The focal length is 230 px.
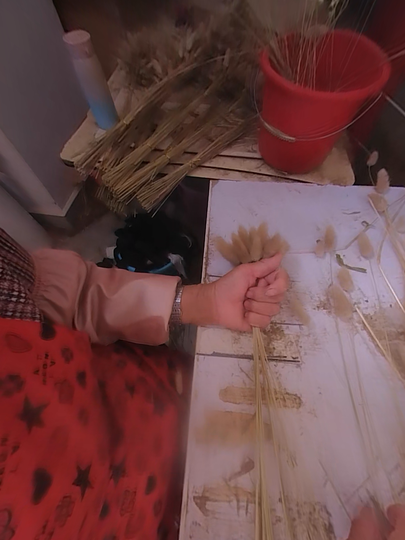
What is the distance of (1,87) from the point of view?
2.180 feet

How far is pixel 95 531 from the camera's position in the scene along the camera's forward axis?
192mm

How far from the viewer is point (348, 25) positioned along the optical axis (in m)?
0.455

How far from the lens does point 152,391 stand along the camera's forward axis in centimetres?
30.5

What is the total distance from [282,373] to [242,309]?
0.098m

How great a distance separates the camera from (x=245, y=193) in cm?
47.4

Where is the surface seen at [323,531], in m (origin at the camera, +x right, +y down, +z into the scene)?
(0.123, 0.264, 0.233)

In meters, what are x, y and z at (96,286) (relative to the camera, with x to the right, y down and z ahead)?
(-0.140, 0.021, 0.305)

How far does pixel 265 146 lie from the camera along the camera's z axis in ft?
1.719

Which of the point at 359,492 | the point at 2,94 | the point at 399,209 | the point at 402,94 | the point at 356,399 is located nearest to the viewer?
the point at 359,492

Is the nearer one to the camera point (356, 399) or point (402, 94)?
point (356, 399)

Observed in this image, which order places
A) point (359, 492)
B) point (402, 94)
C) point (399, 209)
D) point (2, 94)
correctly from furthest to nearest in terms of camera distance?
point (2, 94) > point (402, 94) > point (399, 209) > point (359, 492)

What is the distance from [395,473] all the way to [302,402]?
11.0cm

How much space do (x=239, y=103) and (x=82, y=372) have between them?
752mm

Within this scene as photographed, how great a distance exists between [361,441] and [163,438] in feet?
0.762

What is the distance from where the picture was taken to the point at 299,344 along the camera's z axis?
12.74 inches

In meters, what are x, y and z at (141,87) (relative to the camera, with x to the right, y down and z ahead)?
(-0.189, -0.566, 0.714)

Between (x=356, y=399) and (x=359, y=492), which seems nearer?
(x=359, y=492)

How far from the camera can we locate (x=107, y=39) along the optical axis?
61.6 centimetres

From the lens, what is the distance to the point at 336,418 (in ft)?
0.921

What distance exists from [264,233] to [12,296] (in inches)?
10.73

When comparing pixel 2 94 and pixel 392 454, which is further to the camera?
pixel 2 94

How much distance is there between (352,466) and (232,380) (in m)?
0.156
